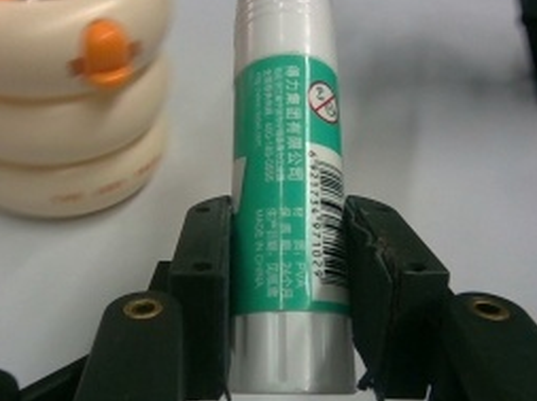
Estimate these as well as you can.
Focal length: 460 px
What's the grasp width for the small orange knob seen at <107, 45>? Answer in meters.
Maybe 0.016 m.
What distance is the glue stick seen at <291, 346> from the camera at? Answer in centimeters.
Its depth is about 8.1 cm.
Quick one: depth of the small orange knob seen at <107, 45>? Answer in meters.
It's about 0.152 m away.
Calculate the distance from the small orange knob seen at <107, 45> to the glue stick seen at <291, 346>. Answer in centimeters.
About 12.0 cm apart.
